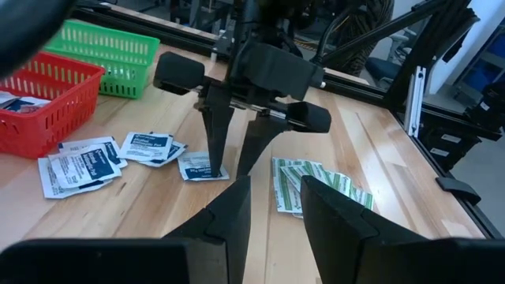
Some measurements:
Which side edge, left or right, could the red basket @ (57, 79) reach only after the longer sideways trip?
right
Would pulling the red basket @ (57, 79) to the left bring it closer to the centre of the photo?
no
